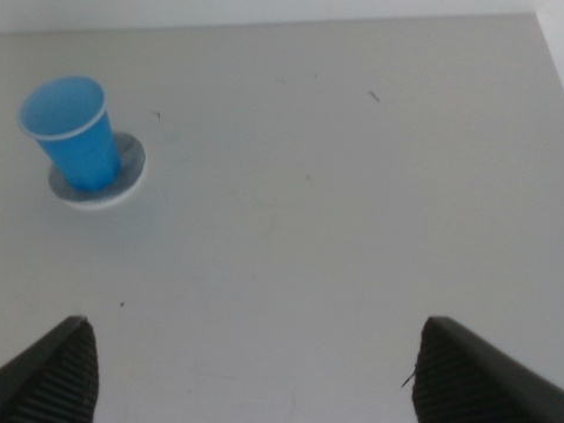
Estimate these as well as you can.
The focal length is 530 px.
Operator: lateral delta fingertips to the blue cup @ (64, 119)
Use inches. Tell me briefly.
Robot: 5.6 inches left or so.
Operator: Robot, how far forward along the approach axis is the blue cup @ (64, 119) from your fingertips? Use inches. Tell me briefly.
Robot: Approximately 12.9 inches.
